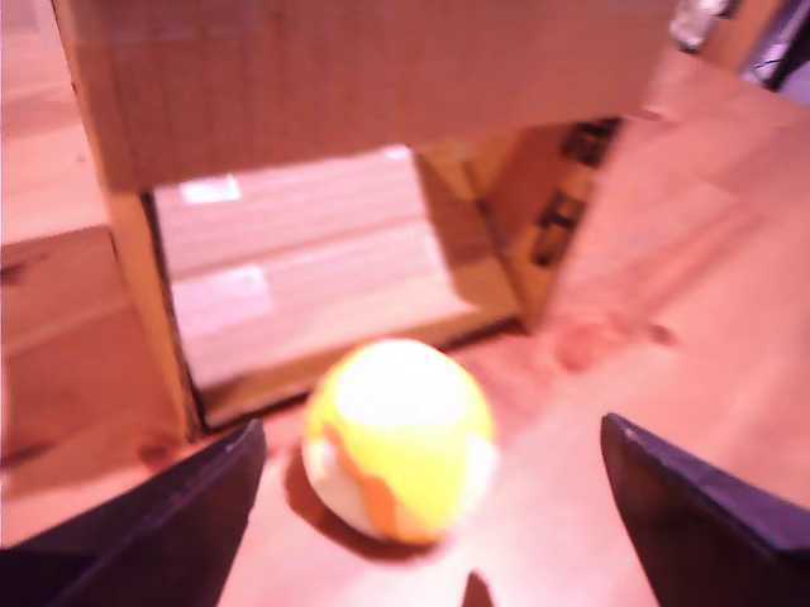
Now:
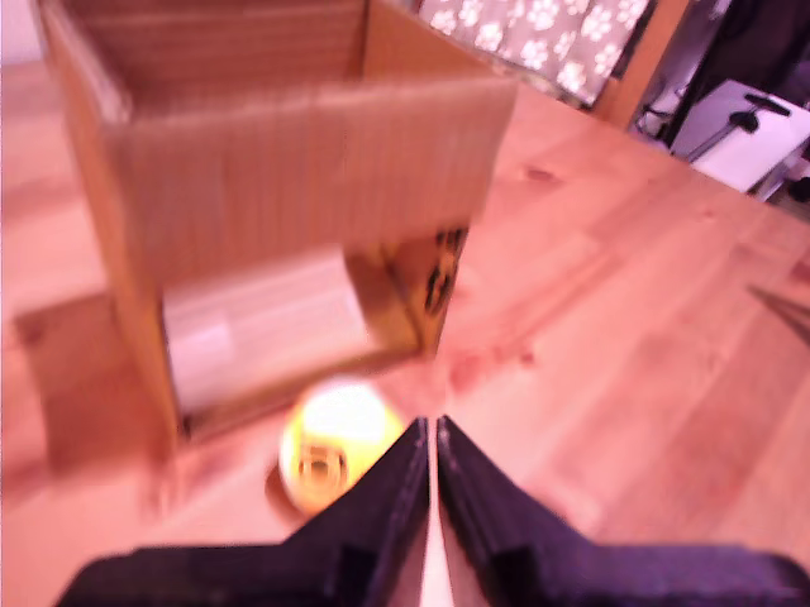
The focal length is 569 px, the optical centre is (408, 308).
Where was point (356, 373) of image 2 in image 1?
[434, 343]
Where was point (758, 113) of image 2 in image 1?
out of view
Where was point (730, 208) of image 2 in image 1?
out of view
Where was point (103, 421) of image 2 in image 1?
[87, 389]
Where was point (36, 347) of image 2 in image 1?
[12, 281]
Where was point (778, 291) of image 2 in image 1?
out of view
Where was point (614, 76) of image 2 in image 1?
[724, 15]
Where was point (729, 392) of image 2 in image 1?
out of view
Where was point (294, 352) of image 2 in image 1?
[352, 307]
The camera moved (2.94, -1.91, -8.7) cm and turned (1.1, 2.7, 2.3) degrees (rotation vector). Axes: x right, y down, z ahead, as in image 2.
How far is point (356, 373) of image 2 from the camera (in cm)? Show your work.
In image 1: (434, 343)
Lens distortion: small
Without the rotation = (434, 343) rotated by (-1.1, -2.7, -2.3) degrees = (409, 353)
Parallax in x = 409 - 356 = 53 px
Pixels from centre = 409 - 408 = 1 px
Depth = (focal length * move right - pixels from centre * move ahead) / parallax = (569 * 2.94 - 1 * (-8.7)) / 53 = (1672.86 - (-8.7)) / 53 = 1681.56 / 53 = 31.7 cm
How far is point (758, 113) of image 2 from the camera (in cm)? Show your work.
In image 1: out of view, so can't triangulate
Estimated depth ≈ 161.5 cm
